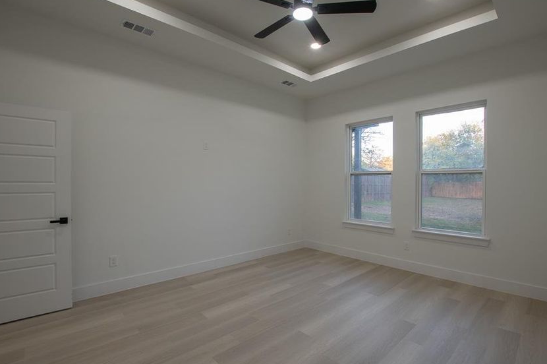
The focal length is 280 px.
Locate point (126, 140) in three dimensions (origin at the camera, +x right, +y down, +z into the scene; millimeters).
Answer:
(-1832, -515, 3487)

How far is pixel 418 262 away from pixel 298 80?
3454mm

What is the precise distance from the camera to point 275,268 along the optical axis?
14.0 ft

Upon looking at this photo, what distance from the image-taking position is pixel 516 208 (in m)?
3.29

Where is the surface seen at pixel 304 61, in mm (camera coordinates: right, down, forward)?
(518, -2009, 4596)

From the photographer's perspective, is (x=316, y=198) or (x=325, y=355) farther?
(x=316, y=198)

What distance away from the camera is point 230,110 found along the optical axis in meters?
4.54

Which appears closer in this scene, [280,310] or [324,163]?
[280,310]

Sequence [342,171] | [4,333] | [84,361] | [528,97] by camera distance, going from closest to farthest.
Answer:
[84,361]
[4,333]
[528,97]
[342,171]

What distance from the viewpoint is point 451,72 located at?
3.79 metres

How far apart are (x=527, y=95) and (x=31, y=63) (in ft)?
18.2

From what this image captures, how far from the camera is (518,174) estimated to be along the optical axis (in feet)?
10.8

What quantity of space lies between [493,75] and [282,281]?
12.5ft

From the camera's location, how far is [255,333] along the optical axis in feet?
8.08

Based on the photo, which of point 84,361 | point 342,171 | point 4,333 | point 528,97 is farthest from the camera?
point 342,171

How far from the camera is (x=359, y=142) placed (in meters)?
5.05

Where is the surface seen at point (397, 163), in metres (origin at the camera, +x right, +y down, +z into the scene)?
(1.98, -0.30, 4.36)

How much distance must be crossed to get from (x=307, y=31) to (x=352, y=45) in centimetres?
80

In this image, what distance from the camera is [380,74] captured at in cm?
433

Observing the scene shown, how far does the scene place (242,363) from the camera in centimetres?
207

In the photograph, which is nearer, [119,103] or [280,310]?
[280,310]

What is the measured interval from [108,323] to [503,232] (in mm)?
4508

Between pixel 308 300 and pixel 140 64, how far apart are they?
3.58 meters
